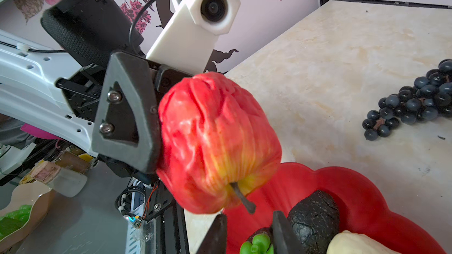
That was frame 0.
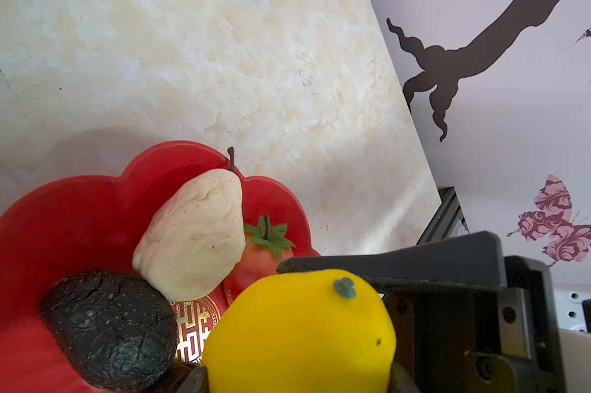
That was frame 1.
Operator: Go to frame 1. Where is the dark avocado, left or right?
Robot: Left
